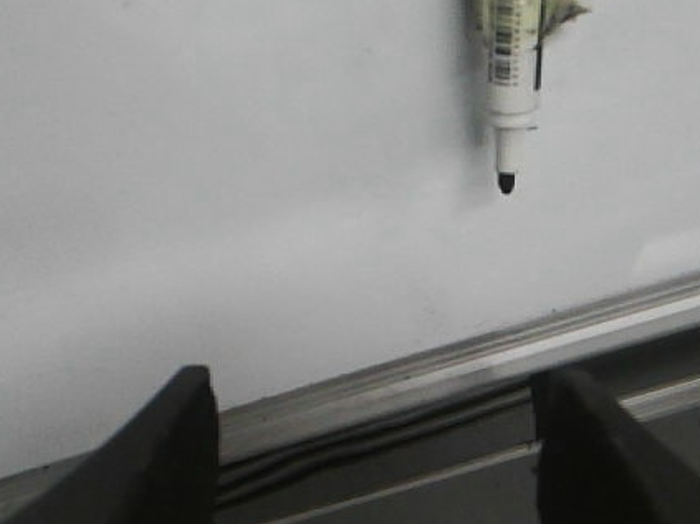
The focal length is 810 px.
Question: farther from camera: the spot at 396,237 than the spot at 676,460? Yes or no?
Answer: Yes

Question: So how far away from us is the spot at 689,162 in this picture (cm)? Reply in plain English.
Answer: Roughly 23.4 centimeters from the viewpoint.

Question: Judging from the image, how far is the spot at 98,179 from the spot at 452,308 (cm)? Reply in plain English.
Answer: 11.2 centimeters

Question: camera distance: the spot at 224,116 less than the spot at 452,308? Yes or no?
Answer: Yes

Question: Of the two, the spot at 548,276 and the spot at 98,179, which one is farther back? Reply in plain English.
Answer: The spot at 548,276, by depth.

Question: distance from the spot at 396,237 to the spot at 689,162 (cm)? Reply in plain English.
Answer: Looks like 8.8 centimeters.

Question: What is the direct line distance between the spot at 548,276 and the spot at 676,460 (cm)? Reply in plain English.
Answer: I get 16.6 centimeters.

